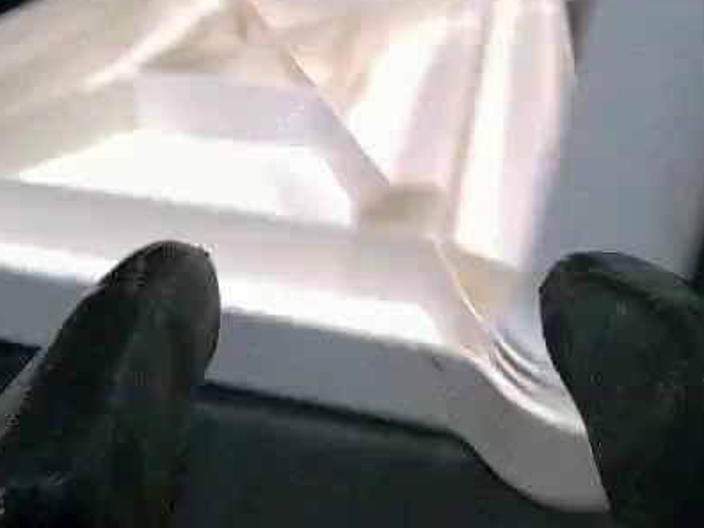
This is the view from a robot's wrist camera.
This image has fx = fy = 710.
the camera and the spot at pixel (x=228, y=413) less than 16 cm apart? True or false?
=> False.
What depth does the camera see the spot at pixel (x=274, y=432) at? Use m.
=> ~0.205 m.
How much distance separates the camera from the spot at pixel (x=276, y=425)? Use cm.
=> ~20.6 cm.
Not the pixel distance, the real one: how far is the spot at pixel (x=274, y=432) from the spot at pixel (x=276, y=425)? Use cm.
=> ~0.2 cm.
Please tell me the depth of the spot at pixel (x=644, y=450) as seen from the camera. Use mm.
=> ~84 mm.
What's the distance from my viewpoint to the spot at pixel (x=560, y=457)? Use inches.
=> ~6.8 in.
